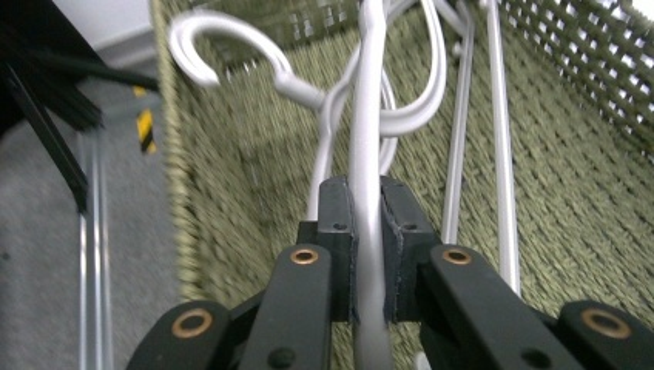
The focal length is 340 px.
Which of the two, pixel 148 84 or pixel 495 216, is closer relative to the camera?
pixel 495 216

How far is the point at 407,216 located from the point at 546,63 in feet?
0.837

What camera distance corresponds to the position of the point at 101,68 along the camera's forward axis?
1.015 m

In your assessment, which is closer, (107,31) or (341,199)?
(341,199)

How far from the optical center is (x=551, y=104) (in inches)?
9.60

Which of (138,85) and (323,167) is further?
(138,85)

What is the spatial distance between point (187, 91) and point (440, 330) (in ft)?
0.492

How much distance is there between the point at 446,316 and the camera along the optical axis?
64mm

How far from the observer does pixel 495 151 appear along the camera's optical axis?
0.233 metres

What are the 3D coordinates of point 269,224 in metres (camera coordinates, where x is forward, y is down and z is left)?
(0.231, 0.027, 0.040)

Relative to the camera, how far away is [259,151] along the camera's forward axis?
0.260 m

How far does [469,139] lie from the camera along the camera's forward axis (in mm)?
241

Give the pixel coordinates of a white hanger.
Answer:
[369,154]

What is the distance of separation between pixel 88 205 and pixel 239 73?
962mm

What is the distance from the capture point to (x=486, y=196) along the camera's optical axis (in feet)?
0.720

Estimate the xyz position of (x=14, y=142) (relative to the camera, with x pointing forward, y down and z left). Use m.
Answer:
(1.139, -0.145, 1.073)

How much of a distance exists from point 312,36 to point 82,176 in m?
1.023

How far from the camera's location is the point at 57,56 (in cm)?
95.0
